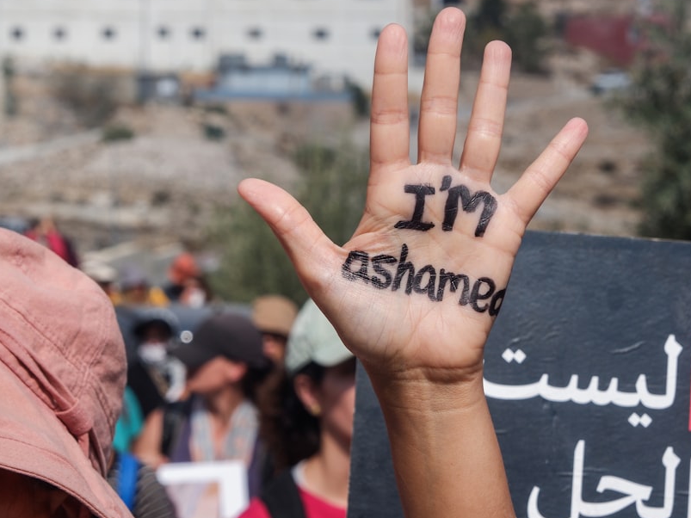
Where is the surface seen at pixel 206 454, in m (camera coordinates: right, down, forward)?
(-0.58, 0.81, 4.23)

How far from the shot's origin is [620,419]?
177 cm

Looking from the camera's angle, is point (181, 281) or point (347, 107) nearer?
point (181, 281)

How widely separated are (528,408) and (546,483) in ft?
0.43

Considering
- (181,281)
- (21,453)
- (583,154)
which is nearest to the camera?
(21,453)

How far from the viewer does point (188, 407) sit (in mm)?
4585

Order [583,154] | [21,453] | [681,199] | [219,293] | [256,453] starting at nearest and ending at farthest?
[21,453] < [256,453] < [681,199] < [219,293] < [583,154]

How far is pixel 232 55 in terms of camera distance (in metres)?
49.2

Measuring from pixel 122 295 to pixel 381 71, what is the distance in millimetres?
8829

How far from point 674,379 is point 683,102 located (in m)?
13.2

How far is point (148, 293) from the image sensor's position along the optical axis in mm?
11174

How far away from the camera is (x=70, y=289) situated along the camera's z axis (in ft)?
5.09

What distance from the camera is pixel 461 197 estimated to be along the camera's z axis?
4.96 ft

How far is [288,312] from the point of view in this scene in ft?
17.6

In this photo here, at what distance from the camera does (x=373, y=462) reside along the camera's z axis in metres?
1.77

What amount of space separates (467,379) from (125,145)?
42.2m

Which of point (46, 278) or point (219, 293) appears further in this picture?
point (219, 293)

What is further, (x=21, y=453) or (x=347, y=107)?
(x=347, y=107)

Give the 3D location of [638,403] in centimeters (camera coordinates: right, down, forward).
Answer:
(50, 25, 178)

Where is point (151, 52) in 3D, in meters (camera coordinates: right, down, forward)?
(-9.46, -10.12, 49.66)

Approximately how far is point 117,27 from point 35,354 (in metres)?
51.7

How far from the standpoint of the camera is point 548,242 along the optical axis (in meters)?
1.81

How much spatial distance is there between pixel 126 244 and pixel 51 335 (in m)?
33.7
